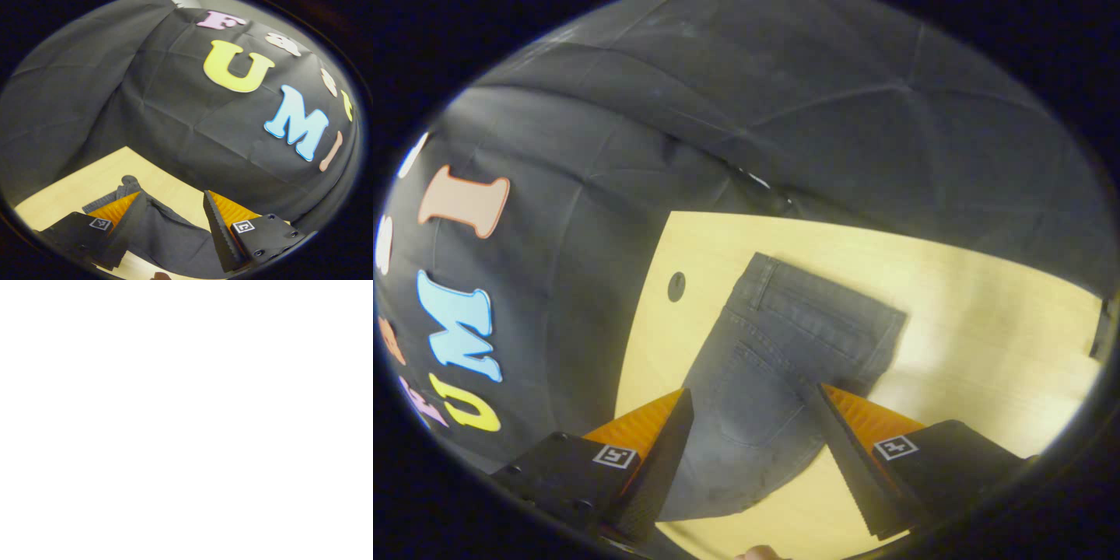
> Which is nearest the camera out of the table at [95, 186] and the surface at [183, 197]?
The table at [95, 186].
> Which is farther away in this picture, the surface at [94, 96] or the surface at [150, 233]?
The surface at [94, 96].
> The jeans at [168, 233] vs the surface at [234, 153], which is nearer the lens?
The jeans at [168, 233].
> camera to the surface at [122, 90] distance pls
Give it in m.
0.764 meters.
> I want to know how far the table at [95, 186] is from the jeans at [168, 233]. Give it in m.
0.289 meters.
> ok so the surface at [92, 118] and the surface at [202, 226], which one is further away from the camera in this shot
The surface at [92, 118].
